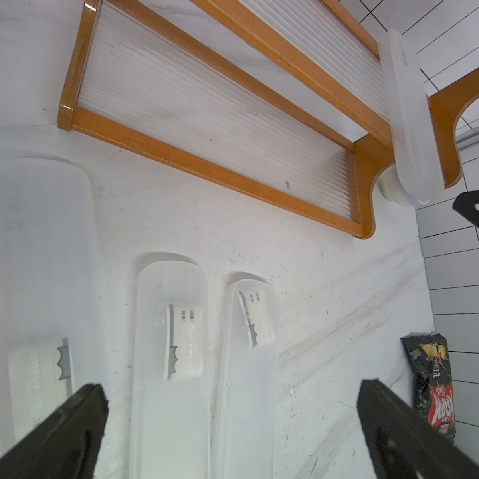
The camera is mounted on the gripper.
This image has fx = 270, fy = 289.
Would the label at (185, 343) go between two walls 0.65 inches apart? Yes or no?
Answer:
no
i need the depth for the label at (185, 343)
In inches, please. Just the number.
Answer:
11.1
